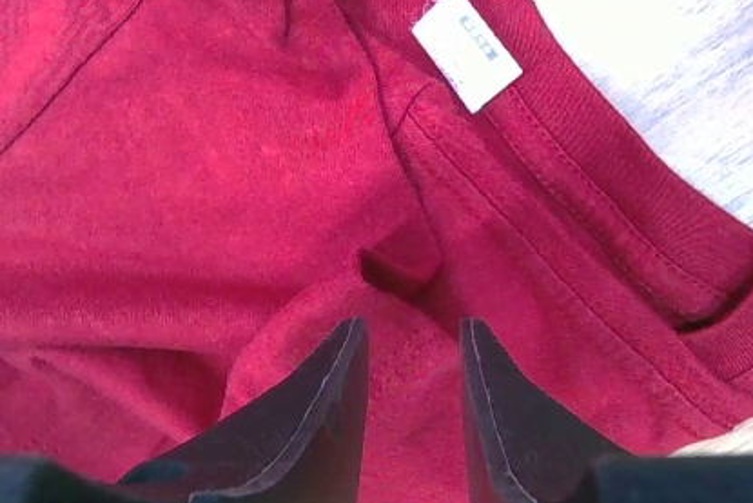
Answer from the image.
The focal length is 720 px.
From this view, does the white neck label appear wider than 2.6 cm? Format: JSON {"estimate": false}
Which direction, right or left, would a robot push the red cloth at (164, 144) to get it to the white neck label? Format: JSON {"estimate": "right"}
The white neck label won't move. To reach it, does the red cloth at (164, 144) go up or down in the image? Format: JSON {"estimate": "up"}
